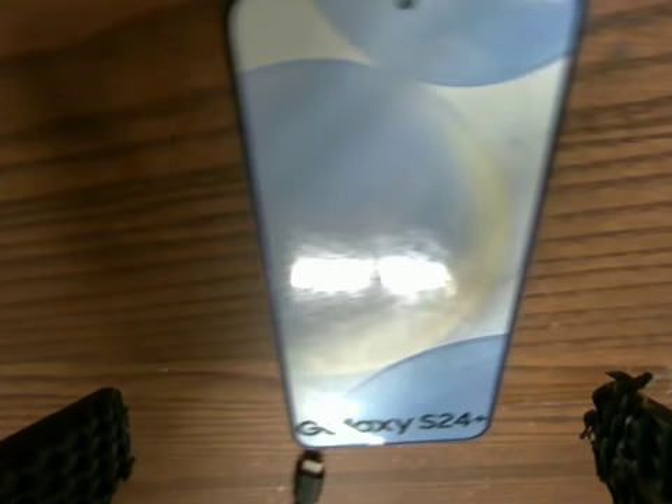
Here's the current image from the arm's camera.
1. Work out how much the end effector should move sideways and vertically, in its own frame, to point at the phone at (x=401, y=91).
Right by 13 millimetres / up by 59 millimetres.
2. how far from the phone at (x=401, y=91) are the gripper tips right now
Approximately 74 millimetres.
